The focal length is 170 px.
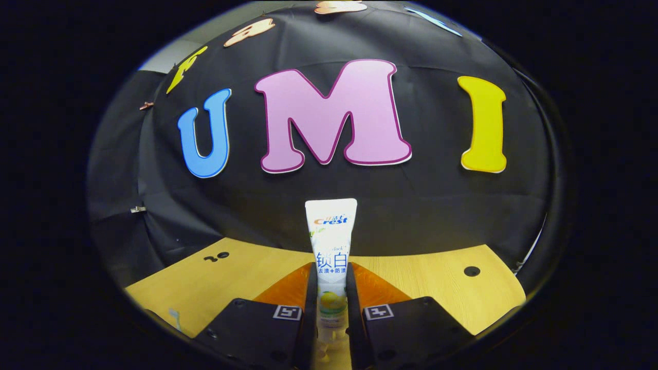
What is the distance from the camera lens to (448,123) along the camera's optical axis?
27.8cm

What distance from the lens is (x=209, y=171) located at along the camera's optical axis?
42.6 centimetres

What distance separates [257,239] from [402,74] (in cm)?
74.3

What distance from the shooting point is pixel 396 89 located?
0.918 ft

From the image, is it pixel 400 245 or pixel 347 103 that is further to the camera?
pixel 400 245

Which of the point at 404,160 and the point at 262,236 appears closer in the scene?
the point at 404,160

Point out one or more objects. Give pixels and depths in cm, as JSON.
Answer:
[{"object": "toothpaste", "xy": [330, 257], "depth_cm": 12.4}]

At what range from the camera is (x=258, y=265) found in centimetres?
45.2

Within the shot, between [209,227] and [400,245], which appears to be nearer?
[400,245]

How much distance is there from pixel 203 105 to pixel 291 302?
61.2 centimetres

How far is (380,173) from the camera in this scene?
352 millimetres

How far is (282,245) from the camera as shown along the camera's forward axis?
1.766 feet

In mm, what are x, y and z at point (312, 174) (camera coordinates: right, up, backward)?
(-40, 39, -381)

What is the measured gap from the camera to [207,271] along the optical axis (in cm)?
38.1

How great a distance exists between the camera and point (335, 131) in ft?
1.089

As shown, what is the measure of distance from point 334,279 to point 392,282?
31.4cm

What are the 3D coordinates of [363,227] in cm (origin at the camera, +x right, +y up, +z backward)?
(8.8, -11.3, -41.7)

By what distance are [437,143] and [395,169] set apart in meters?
0.126
